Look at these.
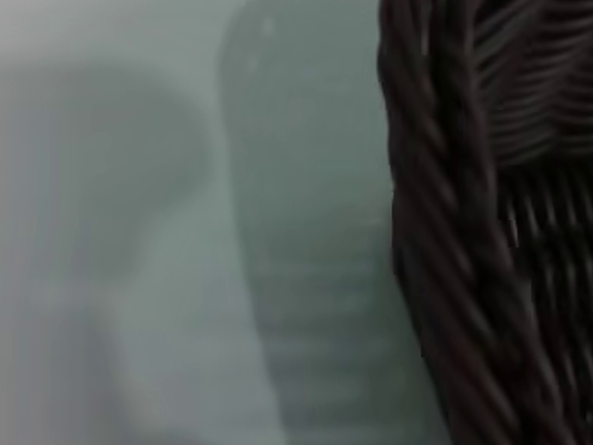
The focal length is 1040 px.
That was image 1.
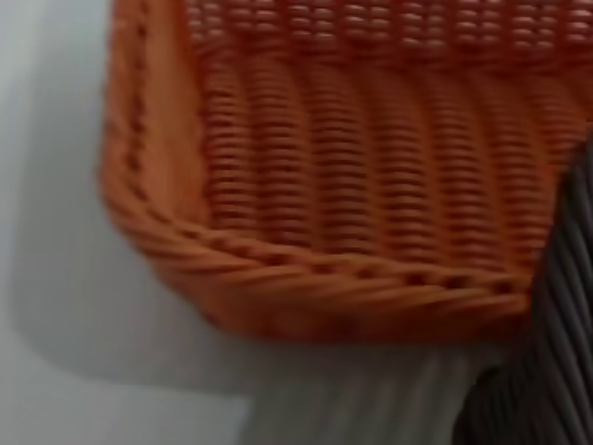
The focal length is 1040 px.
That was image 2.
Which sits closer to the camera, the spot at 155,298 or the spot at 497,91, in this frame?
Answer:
The spot at 155,298.
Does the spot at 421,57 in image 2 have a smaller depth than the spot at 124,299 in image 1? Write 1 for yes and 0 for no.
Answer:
0
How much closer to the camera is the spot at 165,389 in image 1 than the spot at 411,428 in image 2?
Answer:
13.2cm.
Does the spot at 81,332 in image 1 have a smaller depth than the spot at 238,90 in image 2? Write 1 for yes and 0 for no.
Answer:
1
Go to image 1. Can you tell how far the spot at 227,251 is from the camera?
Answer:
Roughly 27.8cm.
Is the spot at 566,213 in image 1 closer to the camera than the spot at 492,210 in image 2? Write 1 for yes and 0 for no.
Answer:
1
